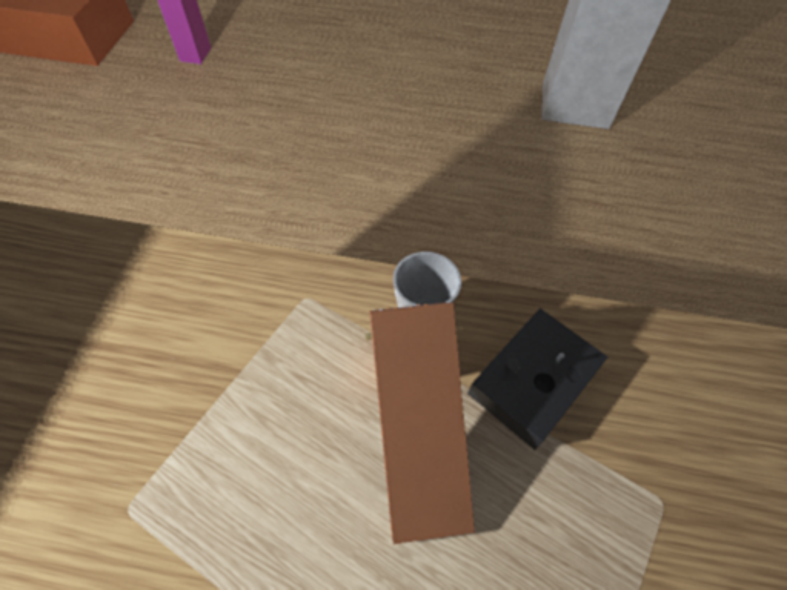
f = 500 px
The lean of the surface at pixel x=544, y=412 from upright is 90°.
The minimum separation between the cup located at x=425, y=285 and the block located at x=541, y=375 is 8.1 centimetres.
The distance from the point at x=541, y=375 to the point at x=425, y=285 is 18.9 centimetres.
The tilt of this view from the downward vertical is 32°.
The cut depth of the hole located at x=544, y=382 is 2.3 centimetres.
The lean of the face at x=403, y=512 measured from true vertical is 56°.
